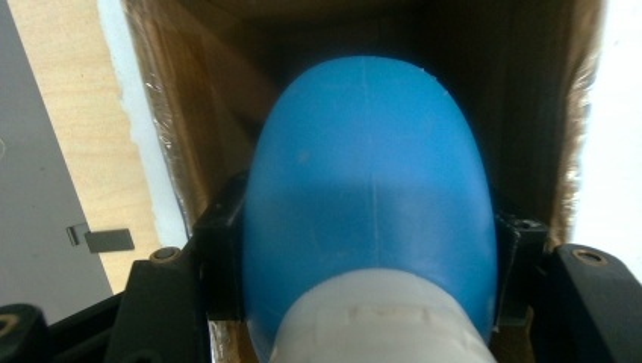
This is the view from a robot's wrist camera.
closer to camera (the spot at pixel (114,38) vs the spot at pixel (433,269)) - The spot at pixel (433,269).
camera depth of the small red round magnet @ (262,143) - No small red round magnet in view.
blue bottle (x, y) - (367,188)
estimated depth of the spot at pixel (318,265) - 7 centimetres.
